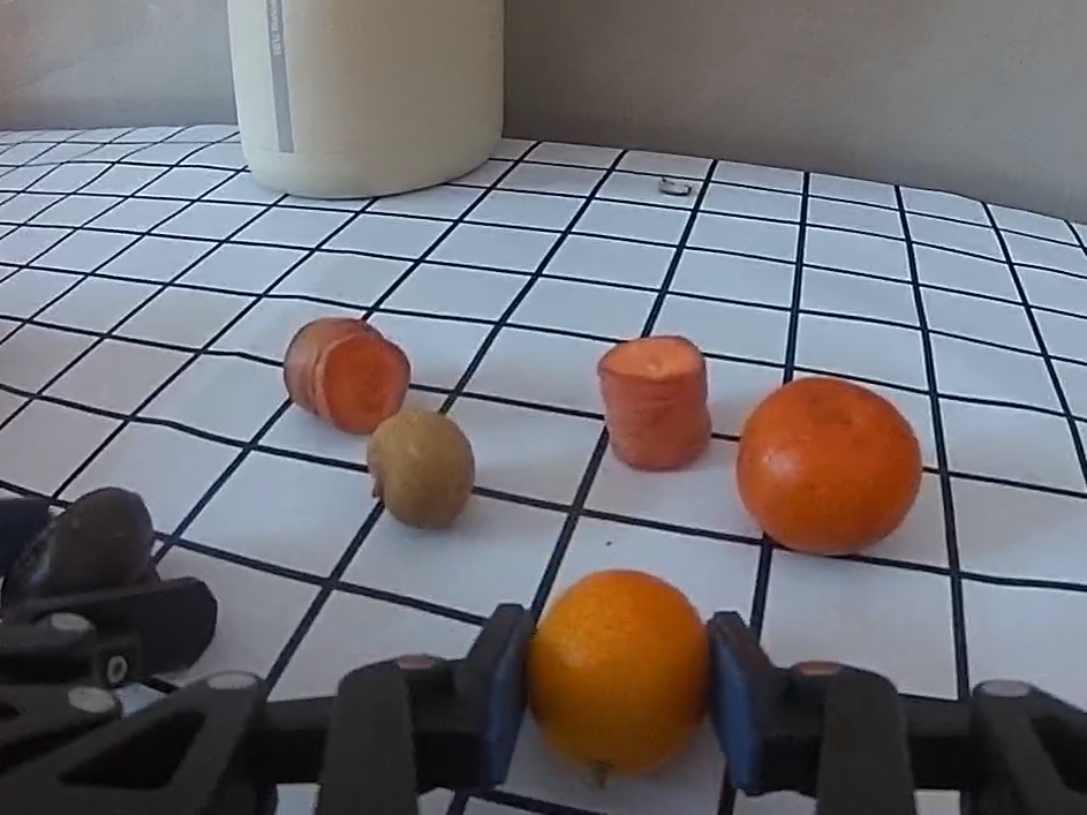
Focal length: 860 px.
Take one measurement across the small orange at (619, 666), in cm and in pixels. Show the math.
True span ≈ 3.3 cm
Edge pixels: (619, 570), (619, 777)
Span in the image = 777 - 570 = 207 px
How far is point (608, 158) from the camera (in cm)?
42.4
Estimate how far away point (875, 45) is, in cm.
40.0
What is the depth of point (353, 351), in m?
0.220
